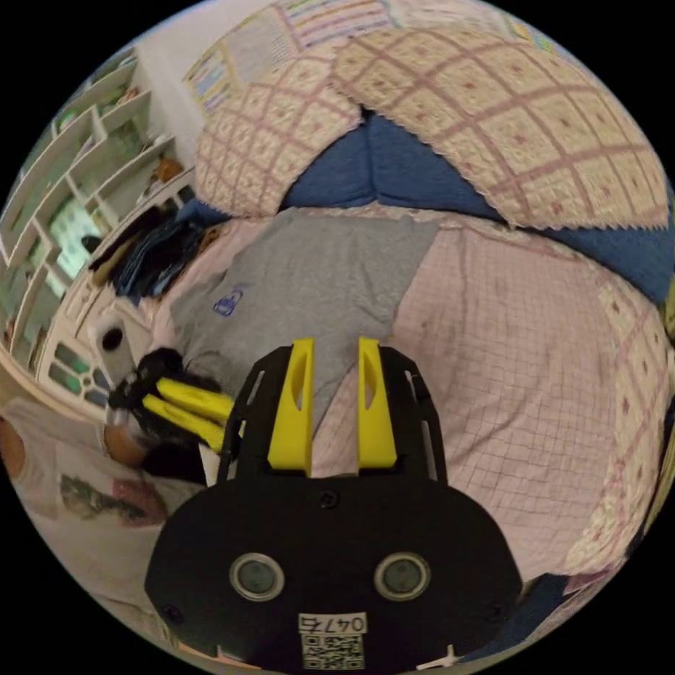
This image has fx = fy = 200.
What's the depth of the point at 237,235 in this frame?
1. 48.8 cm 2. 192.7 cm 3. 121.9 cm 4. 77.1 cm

4

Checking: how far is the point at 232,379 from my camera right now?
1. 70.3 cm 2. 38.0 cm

2

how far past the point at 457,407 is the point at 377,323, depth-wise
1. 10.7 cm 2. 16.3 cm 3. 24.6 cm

1

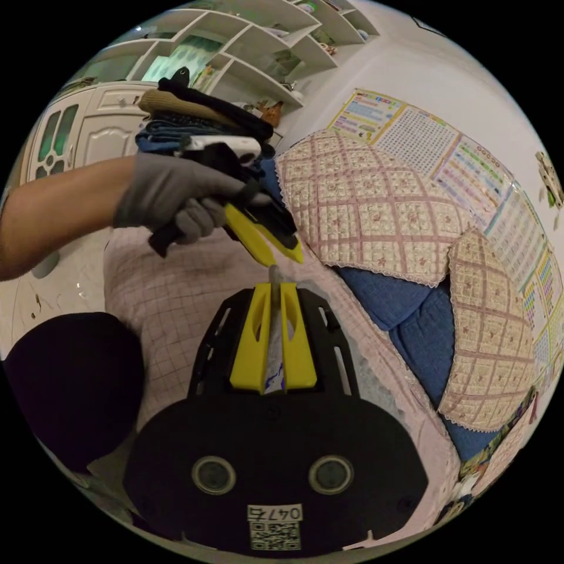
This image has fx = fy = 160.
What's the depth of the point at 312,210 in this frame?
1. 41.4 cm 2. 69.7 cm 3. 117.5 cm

2

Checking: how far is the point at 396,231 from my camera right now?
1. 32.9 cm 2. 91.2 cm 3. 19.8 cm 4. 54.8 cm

4

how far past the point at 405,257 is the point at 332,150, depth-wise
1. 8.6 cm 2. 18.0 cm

2

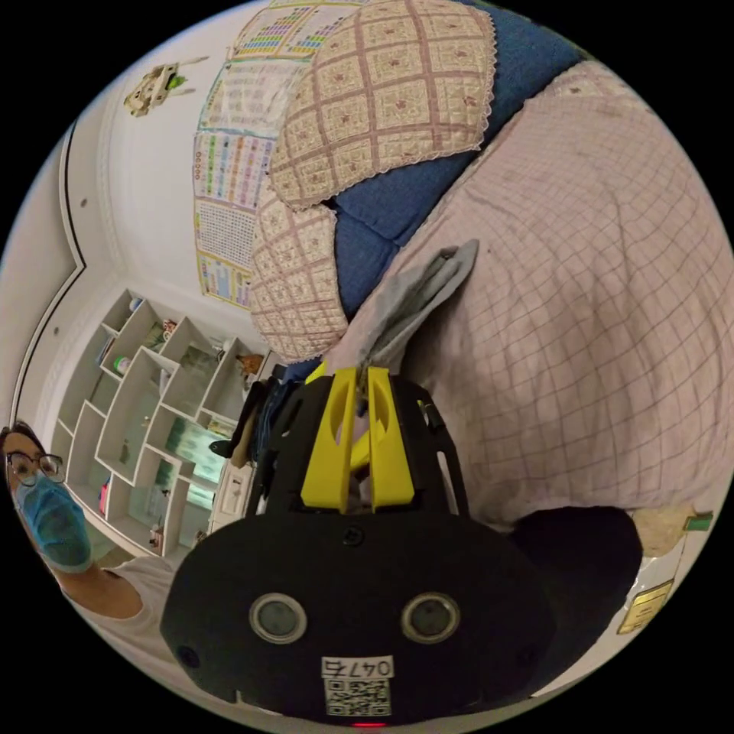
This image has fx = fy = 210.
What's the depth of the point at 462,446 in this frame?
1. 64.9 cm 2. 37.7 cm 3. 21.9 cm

3

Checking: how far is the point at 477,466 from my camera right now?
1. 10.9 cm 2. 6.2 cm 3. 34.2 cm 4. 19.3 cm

4

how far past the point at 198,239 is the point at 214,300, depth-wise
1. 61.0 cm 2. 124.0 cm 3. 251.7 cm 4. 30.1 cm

1

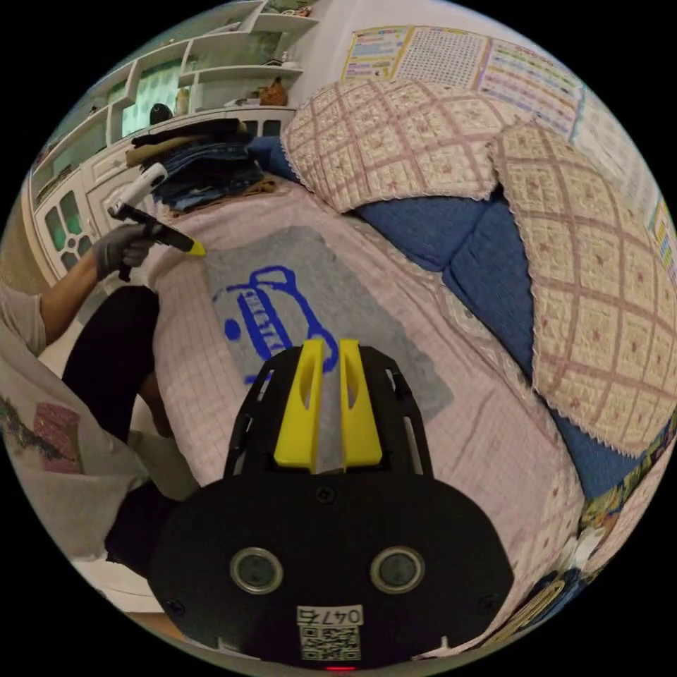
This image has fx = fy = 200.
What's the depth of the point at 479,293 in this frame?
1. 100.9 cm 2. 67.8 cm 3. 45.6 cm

3

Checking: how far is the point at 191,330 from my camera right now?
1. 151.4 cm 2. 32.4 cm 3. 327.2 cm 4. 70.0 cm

2

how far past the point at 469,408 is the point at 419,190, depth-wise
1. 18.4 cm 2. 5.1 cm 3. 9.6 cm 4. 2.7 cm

3

